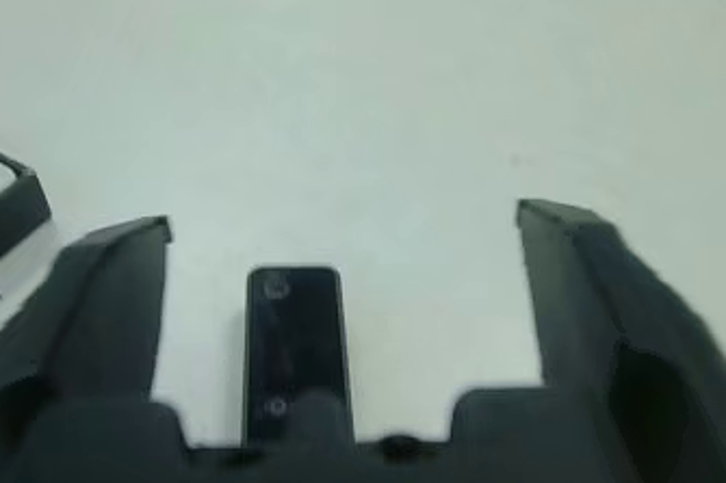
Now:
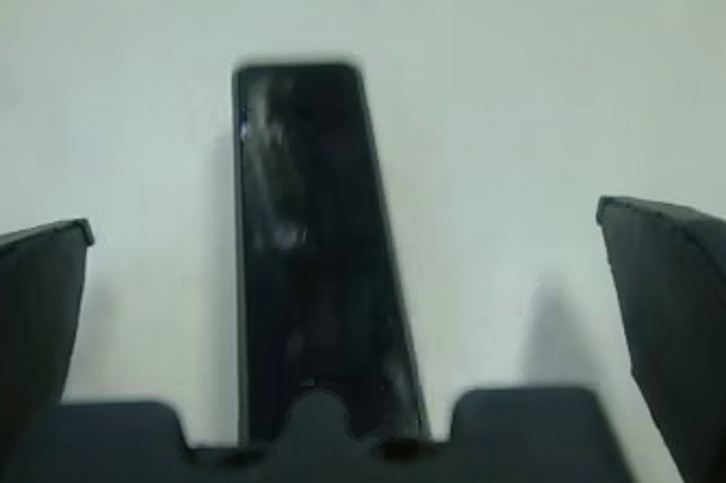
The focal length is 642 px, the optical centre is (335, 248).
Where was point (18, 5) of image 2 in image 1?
[93, 200]
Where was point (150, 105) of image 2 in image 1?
[190, 288]
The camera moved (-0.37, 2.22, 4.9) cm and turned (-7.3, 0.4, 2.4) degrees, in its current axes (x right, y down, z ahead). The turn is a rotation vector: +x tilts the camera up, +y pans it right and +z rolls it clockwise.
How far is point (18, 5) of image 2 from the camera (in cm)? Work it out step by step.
Same point in image 1: (93, 200)
Lens distortion: small
Without the rotation = (93, 200) rotated by (7.3, -0.4, -2.4) degrees = (80, 127)
Shift in y = 127 - 5 = 122 px
Pixels from centre = 127 - 248 = -121 px
Depth = (focal length * move down - pixels from centre * move ahead) / shift = (642 * 2.22 - (-121) * 4.9) / 122 = (1425.24 - (-592.9)) / 122 = 2018.14 / 122 = 16.5 cm
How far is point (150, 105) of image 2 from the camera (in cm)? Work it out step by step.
Same point in image 1: (190, 288)
Lens distortion: small
Without the rotation = (190, 288) rotated by (7.3, -0.4, -2.4) degrees = (185, 212)
Shift in y = 212 - 105 = 107 px
Pixels from centre = 212 - 248 = -36 px
Depth = (focal length * move down - pixels from centre * move ahead) / shift = (642 * 2.22 - (-36) * 4.9) / 107 = (1425.24 - (-176.4)) / 107 = 1601.64 / 107 = 15.0 cm
